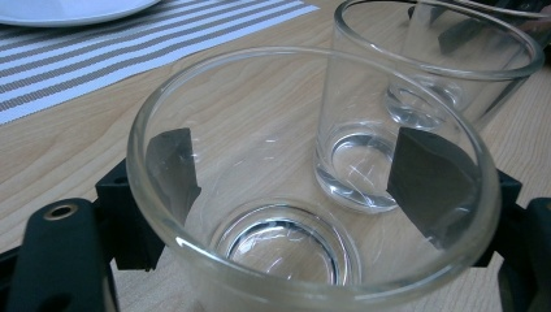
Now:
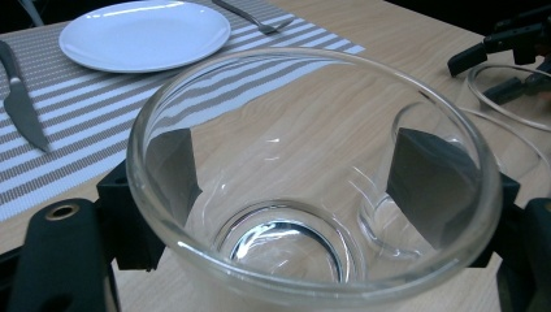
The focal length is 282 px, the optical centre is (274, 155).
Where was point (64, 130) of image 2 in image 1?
out of view
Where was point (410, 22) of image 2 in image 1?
out of view
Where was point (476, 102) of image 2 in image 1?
[435, 52]
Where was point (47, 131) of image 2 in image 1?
out of view
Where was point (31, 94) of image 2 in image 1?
out of view
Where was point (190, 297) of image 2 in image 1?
hidden
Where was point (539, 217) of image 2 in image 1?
on the gripper
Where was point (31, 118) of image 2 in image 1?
out of view
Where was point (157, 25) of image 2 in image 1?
out of view
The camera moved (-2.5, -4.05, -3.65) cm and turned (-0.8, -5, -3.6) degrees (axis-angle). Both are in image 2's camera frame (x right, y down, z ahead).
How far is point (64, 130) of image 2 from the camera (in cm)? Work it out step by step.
Match in image 1: out of view, so can't triangulate
Depth ≈ 24.8 cm
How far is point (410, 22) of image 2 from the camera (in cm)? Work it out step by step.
Match in image 1: out of view, so can't triangulate
Depth ≈ 46.9 cm
